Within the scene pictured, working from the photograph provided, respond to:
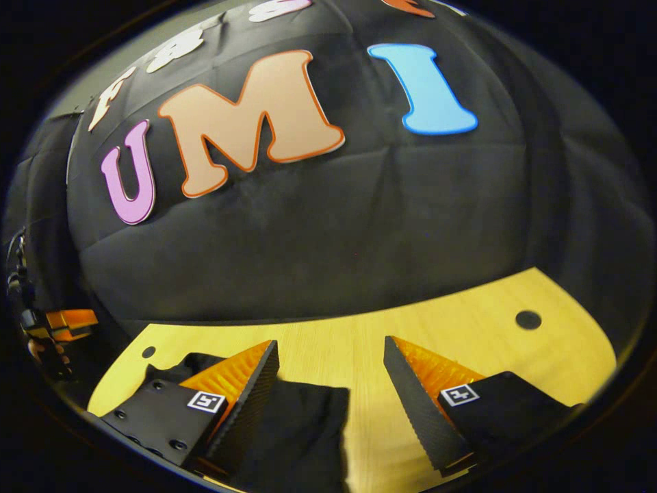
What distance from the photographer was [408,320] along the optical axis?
14.11 inches

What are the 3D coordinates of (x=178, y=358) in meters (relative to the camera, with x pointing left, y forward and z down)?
(0.331, 0.351, 0.267)

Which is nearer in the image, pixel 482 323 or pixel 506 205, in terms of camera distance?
pixel 482 323

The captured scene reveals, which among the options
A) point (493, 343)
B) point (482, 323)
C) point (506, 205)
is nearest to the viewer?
point (493, 343)

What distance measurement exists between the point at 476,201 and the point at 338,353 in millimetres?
390

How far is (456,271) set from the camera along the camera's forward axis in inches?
16.05

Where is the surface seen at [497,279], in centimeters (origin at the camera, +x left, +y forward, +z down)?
(-39.3, 41.3, 7.5)

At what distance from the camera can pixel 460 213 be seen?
1.185ft

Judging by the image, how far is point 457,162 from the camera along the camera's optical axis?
1.060 feet

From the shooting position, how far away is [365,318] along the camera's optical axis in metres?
0.394

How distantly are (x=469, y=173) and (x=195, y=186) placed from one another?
0.511 m

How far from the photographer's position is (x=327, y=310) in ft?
1.517

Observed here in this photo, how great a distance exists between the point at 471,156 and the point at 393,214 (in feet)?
0.655

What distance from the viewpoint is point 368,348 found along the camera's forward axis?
313 millimetres

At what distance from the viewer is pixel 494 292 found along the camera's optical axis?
353mm

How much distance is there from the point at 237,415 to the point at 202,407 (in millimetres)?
15

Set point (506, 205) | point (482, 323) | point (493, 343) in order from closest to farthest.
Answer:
point (493, 343) → point (482, 323) → point (506, 205)

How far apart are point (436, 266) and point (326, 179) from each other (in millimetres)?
274

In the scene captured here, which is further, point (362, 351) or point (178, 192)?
point (178, 192)

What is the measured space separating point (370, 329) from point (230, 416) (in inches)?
13.21

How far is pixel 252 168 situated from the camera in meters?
0.357

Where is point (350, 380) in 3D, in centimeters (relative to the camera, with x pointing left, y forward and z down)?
(-3.2, 25.6, 20.5)
